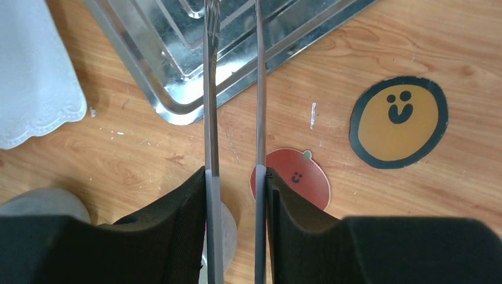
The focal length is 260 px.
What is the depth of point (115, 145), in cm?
30.4
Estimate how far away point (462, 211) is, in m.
0.245
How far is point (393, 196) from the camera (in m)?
0.254
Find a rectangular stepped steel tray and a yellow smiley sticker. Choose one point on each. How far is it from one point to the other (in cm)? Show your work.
Rectangular stepped steel tray: at (152, 28), depth ≈ 26.4 cm
Yellow smiley sticker: at (399, 113), depth ≈ 23.7 cm
Offset across the image ≈ 25.9 cm
Depth offset = 26.4 − 23.7 = 2.7 cm
Straight-line distance = √(offset across the image² + depth offset²) = √(25.9² + 2.7²) = 26.0 cm
